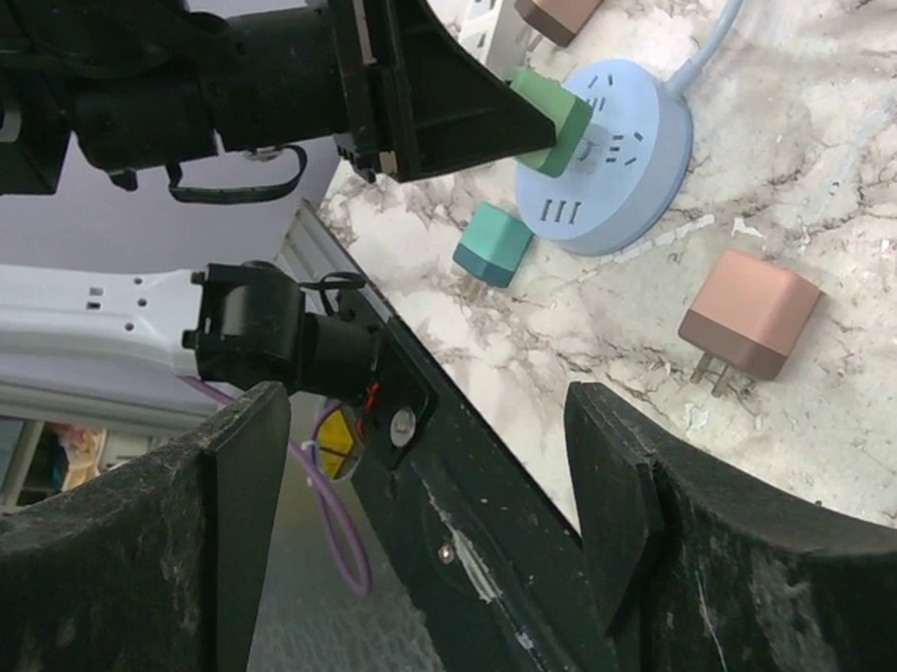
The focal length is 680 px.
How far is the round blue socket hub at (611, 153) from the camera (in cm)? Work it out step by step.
True size ≈ 10.0 cm
Opposite edges: (560, 245), (654, 78)
Apparent size = √((654 - 560)² + (245 - 78)²) = 192 px
Depth = focal length × true size / apparent size = 680 × 10.0 / 192 = 35.4 cm
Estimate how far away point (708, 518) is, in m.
0.07
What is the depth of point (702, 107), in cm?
36.1
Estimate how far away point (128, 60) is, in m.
0.25
